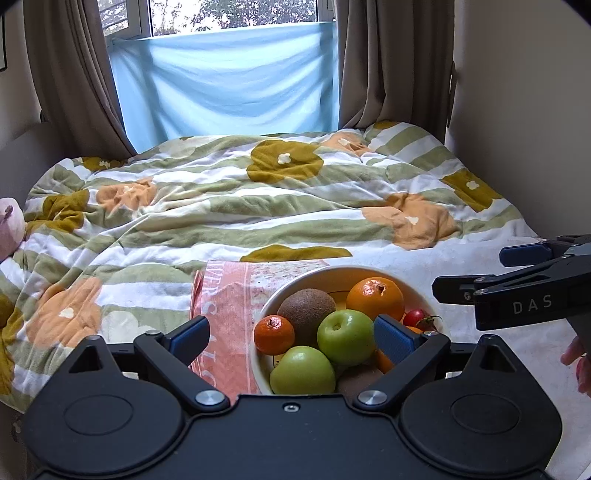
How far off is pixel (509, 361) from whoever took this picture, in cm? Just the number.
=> 6.7
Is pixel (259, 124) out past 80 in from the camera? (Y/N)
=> N
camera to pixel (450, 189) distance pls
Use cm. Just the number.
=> 83.5
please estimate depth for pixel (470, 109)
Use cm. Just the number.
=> 101.4
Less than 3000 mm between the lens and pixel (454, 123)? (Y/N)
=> Y
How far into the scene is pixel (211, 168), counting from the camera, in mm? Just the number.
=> 945
